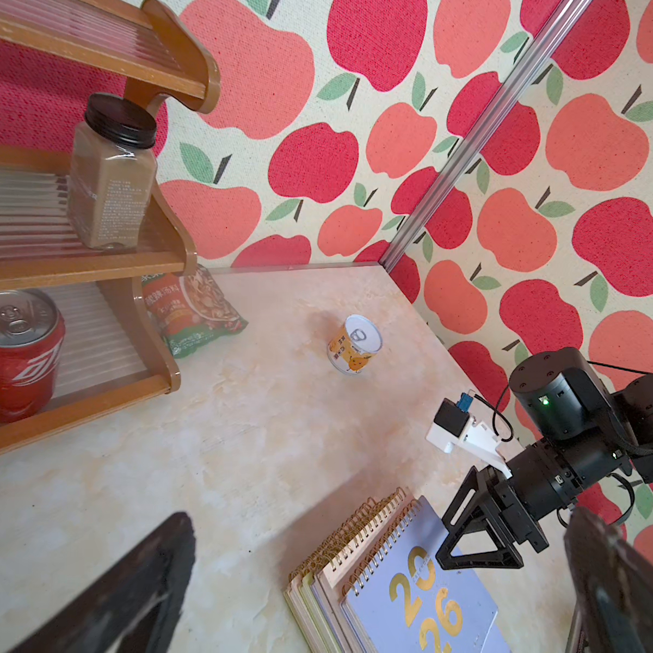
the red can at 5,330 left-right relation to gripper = left
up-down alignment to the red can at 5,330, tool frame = 3.6 cm down
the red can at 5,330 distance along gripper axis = 16.8 cm
